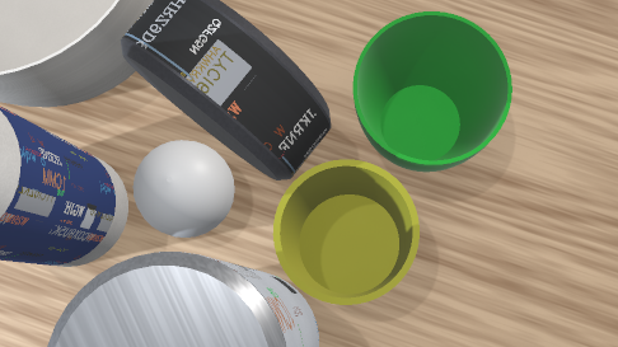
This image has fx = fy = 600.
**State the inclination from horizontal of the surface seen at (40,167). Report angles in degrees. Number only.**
90

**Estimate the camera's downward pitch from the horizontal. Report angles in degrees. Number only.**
77

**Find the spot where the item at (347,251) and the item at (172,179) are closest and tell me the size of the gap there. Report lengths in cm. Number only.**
3

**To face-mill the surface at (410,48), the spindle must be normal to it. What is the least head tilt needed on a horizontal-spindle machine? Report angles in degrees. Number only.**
12

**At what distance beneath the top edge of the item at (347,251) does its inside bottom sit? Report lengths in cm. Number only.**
5

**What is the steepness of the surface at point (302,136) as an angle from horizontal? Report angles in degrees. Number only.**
71

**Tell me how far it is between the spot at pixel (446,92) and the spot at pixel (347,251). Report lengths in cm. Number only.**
9

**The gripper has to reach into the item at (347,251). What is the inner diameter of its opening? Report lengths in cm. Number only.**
5

